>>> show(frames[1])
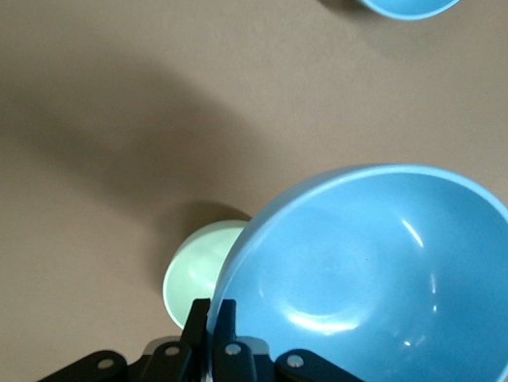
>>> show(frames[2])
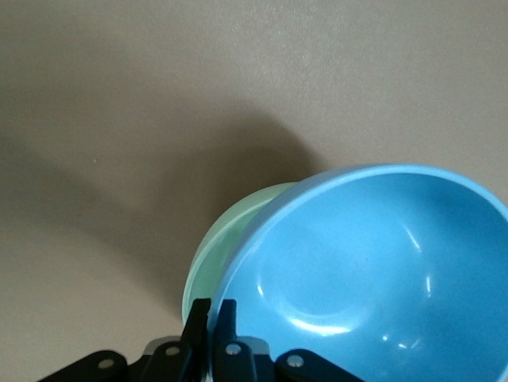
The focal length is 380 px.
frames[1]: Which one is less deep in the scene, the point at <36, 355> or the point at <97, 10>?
The point at <97, 10>.
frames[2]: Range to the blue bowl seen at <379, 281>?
Approx. 18.6 centimeters.
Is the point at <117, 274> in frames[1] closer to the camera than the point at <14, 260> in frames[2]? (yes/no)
No.
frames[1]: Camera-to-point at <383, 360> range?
Approx. 18.6 centimeters.
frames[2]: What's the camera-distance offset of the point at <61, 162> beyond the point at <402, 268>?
Approx. 2.8 centimeters.
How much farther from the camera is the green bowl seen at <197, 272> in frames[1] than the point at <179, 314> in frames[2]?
11.8 centimeters.
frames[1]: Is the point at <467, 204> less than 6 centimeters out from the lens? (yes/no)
No.
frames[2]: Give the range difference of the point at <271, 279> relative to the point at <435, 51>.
Approx. -5.2 centimeters.
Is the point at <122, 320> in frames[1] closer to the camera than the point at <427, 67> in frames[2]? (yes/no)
No.
